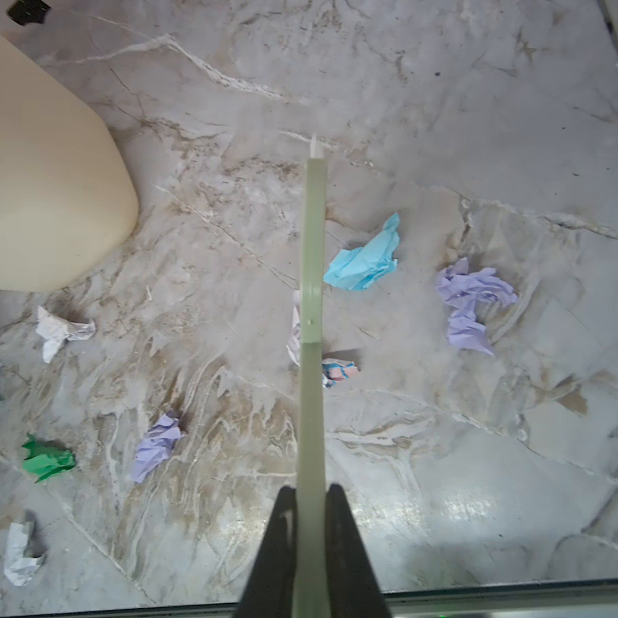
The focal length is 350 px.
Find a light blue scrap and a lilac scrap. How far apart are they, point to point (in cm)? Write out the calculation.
Light blue scrap: at (357, 267), depth ~ 32.4 cm
Lilac scrap: at (460, 288), depth ~ 30.0 cm
Difference in the image plane ~ 8.8 cm
Depth difference = 32.4 - 30.0 = 2.4 cm
Total distance = sqrt(difference in the image plane**2 + depth difference**2) = sqrt(8.8**2 + 2.4**2) = 9.1 cm
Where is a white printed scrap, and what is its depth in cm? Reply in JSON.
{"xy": [21, 565], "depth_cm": 38.6}
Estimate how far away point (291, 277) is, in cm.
35.1
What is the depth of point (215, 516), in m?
0.351
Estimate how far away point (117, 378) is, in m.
0.399
